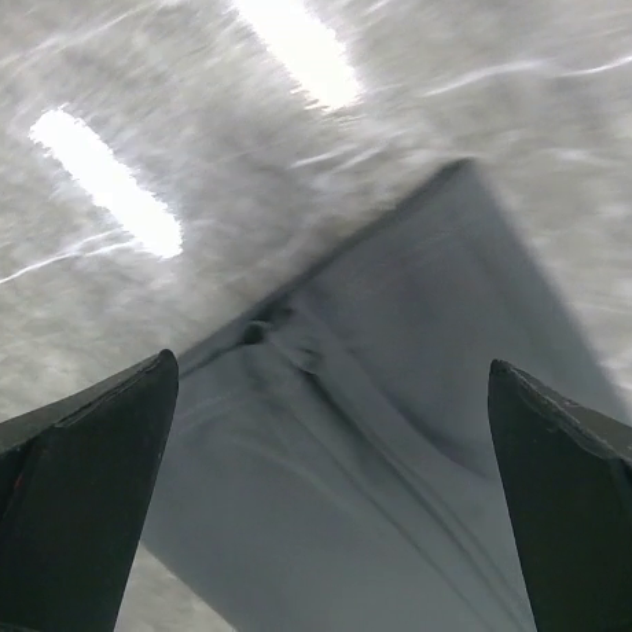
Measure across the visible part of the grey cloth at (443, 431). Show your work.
Actual span ~ 21.6 cm
Edges: (207, 602), (579, 333)
Apparent span = sqrt((579 - 207)**2 + (602 - 333)**2) = 459 px
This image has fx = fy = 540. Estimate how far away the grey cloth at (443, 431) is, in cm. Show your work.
Depth = focal length * actual span / apparent span = 540 * 21.6 / 459 = 25.4 cm
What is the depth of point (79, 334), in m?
0.21
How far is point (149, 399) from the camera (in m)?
0.13
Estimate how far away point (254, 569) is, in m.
0.26
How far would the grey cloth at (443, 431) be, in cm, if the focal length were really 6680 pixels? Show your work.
Depth = focal length * actual span / apparent span = 6680 * 21.6 / 459 = 314.4 cm
